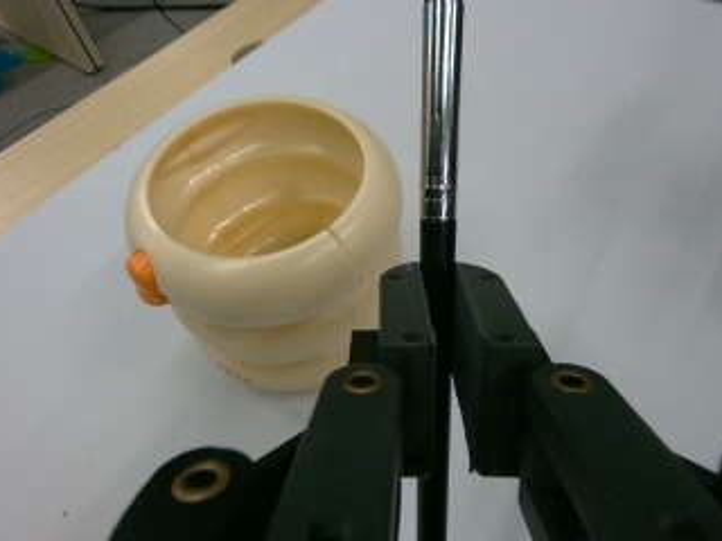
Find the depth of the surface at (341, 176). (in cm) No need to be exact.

Roughly 23 cm

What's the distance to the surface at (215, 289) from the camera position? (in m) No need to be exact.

Roughly 0.16 m

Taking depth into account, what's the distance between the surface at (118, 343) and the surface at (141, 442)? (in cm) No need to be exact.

Roughly 6 cm

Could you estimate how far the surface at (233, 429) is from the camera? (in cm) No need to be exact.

Roughly 23 cm

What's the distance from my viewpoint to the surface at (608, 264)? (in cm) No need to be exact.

Roughly 26 cm

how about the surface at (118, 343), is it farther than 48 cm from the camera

No

